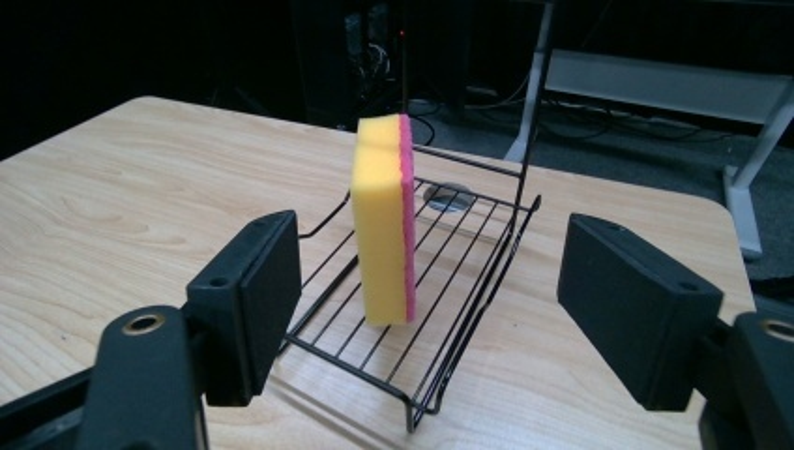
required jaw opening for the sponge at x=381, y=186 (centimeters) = 2.9
